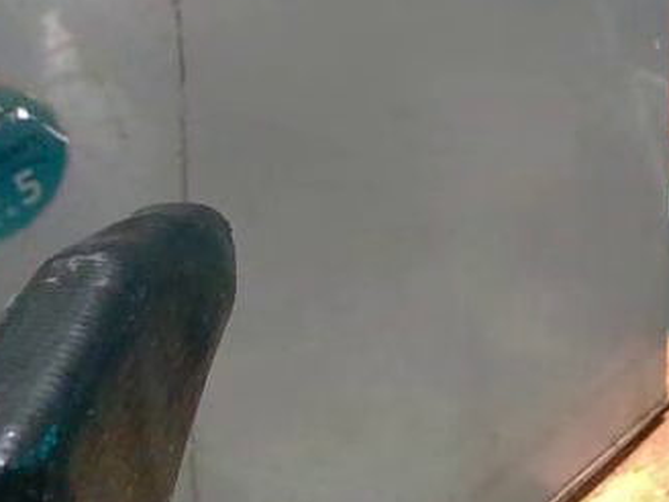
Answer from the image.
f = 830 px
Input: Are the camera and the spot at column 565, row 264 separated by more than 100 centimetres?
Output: No
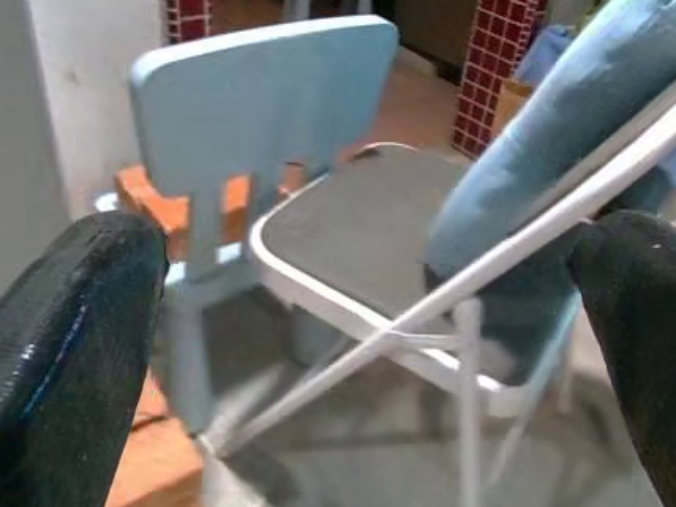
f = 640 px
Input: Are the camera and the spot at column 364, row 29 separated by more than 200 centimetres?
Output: No
